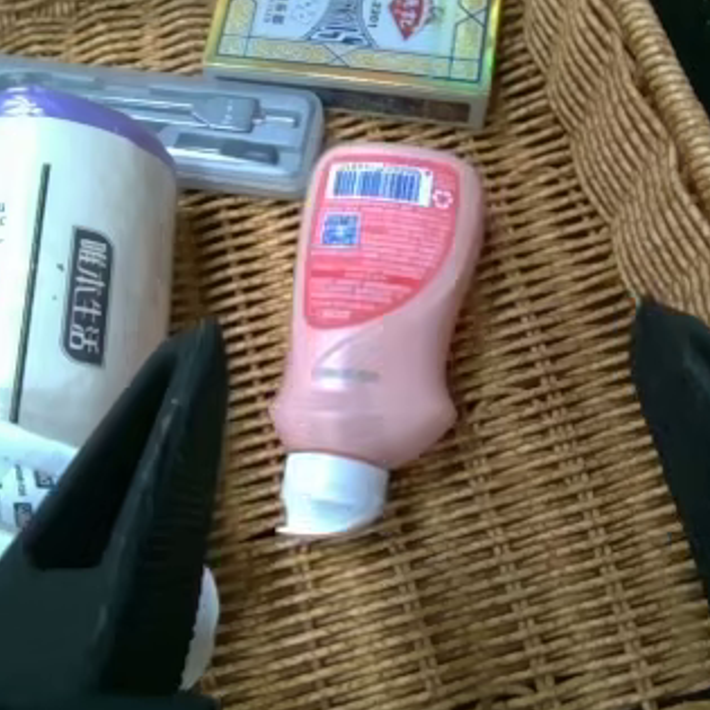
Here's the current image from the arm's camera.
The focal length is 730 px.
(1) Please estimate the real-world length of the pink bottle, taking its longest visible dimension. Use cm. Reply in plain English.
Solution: Approximately 11.0 cm.
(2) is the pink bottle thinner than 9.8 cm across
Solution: yes
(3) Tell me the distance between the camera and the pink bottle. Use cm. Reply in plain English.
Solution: It's about 20.8 cm away.
